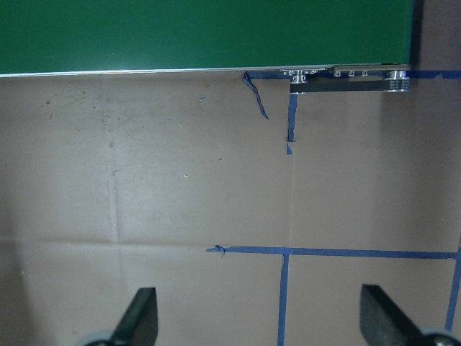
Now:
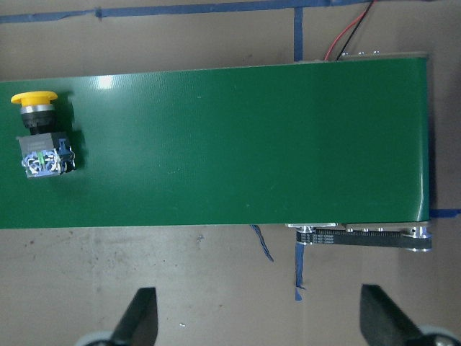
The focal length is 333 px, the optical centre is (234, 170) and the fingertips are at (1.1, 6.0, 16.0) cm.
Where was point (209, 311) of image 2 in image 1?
[210, 164]
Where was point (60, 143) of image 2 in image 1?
out of view
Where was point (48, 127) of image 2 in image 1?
out of view
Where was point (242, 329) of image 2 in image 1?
[239, 180]
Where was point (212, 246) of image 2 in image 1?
[213, 105]
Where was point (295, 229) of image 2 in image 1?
[289, 82]
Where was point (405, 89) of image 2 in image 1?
out of view
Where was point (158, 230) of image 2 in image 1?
[164, 90]
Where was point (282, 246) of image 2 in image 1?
[277, 104]
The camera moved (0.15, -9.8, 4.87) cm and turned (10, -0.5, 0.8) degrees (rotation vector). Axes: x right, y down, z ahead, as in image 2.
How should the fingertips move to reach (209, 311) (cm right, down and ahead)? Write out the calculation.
In image 1: (210, 164)
Lens distortion: small
Corrected for the turn = (210, 164) rotated by (-10, 0.5, -0.8) degrees = (213, 223)
Disparity in y = 223 - 311 = -88 px
Pixels from centre = 223 - 170 = 53 px
Depth = (focal length * move down - pixels from centre * move ahead) / disparity = (333 * (-9.8) - 53 * 4.87) / (-88) = (-3263.4 - 258.11) / (-88) = -3521.51 / (-88) = 40.0 cm
Right of the camera = (x - centre x) * depth / focal length = (209 - 234) * 40.0 / 333 = -3.0 cm
Down from the camera = (y - centre y) * depth / focal length = (311 - 170) * 40.0 / 333 = 16.9 cm
From the fingertips = (right, down, depth) - fingertips = (-3.0, 16.9, 40.0) - (1.1, 6.0, 16.0) = (-4.1, 10.9, 24.0) cm
Is that point where the fingertips would close? no
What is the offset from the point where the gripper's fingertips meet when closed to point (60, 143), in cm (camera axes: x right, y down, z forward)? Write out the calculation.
In image 1: out of view, so can't triangulate
Estimated depth ≈ 31.5 cm
Right of the camera = (x - centre x) * depth / focal length = (60 - 234) * 31.5 / 333 = -16.5 cm
Down from the camera = (y - centre y) * depth / focal length = (143 - 170) * 31.5 / 333 = -2.6 cm
From the fingertips = (right, down, depth) - fingertips = (-16.5, -2.6, 31.5) - (1.1, 6.0, 16.0) = (-17.6, -8.6, 15.5) cm
Is that point where the fingertips would close? no
